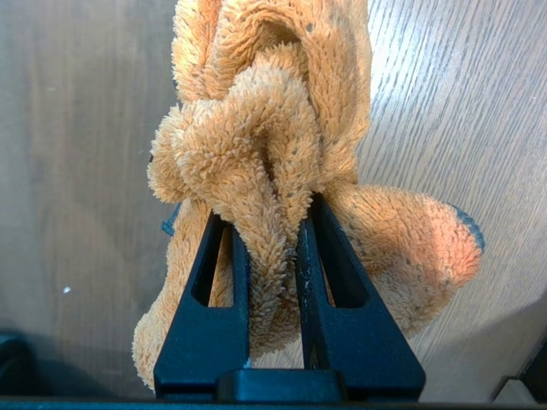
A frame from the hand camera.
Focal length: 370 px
estimated 3D distance, the spot at (x=434, y=255) to the spot at (x=79, y=97): 35.8 centimeters.
estimated 3D distance, the spot at (x=39, y=134) to the spot at (x=28, y=152): 2.6 centimeters.
estimated 3D distance, the spot at (x=35, y=340) to the spot at (x=405, y=96): 56.4 centimeters.
distance camera to the spot at (x=28, y=152): 36.9 centimeters.
the spot at (x=35, y=340) depth from viewpoint: 48.0 centimeters.
